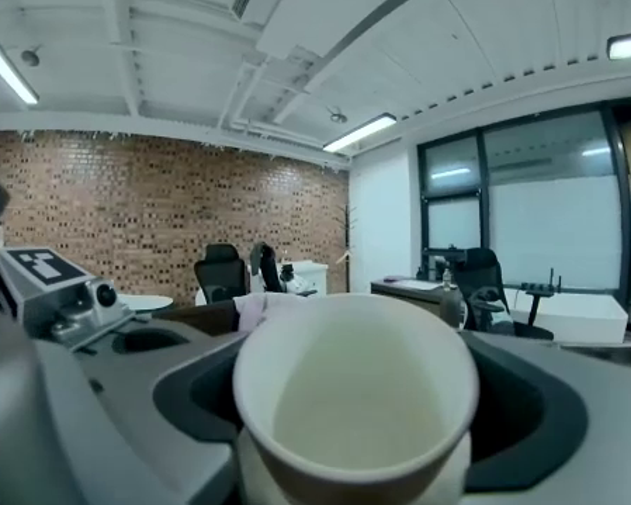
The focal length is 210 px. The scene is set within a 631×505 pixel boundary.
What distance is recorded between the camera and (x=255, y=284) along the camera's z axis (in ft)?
9.13

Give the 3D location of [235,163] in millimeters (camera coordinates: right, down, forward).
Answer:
(-1254, -1310, 3059)

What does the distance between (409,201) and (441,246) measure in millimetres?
823

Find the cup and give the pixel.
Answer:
[353,412]

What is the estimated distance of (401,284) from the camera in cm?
197.3

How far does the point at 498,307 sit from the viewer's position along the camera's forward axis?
112.7cm

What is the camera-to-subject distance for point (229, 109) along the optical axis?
2396mm

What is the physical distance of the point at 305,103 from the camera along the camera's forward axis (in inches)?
94.88

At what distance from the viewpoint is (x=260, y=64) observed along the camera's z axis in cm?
146.3

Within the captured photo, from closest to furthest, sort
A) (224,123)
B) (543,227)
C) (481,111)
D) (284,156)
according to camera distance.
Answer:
(543,227)
(481,111)
(224,123)
(284,156)

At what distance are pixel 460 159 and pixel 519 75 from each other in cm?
136.8

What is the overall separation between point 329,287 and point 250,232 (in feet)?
5.64

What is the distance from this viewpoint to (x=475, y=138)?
7.013 ft

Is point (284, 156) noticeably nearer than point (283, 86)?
No

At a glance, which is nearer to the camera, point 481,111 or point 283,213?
point 481,111

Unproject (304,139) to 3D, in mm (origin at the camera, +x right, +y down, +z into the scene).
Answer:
(-226, -1767, 3121)

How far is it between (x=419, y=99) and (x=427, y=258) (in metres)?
2.27

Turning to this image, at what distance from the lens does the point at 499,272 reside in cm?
143.0
